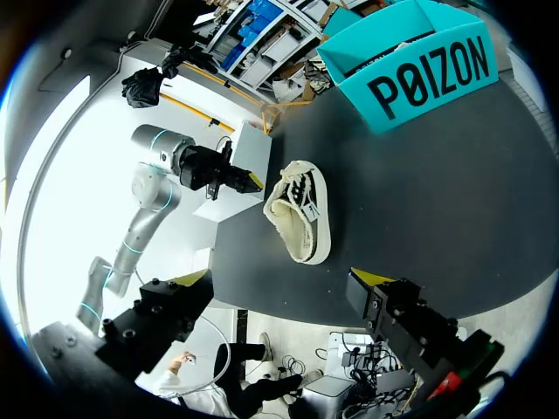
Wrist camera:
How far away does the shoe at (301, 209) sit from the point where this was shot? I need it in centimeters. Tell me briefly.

In this image, the depth of the shoe at (301, 209) is roughly 34.4cm.

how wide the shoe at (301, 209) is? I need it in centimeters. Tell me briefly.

Edge to edge, the shoe at (301, 209) spans 13.1cm.

